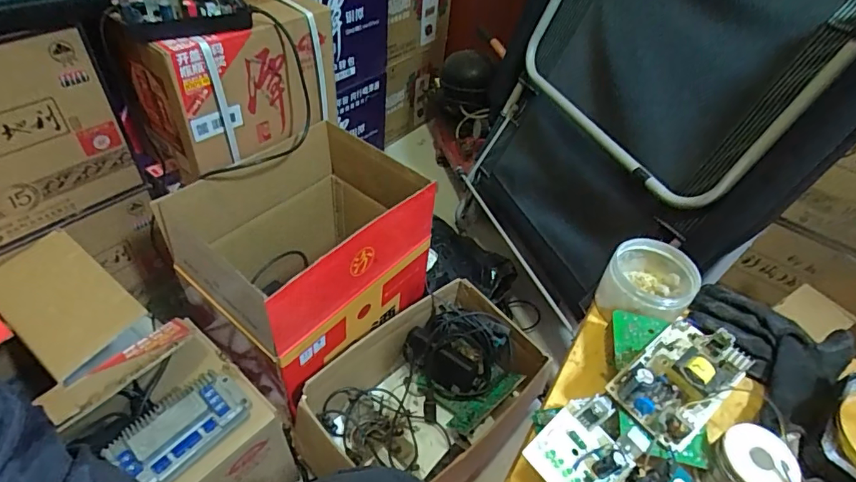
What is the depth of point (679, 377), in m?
0.385
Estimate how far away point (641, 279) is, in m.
0.467
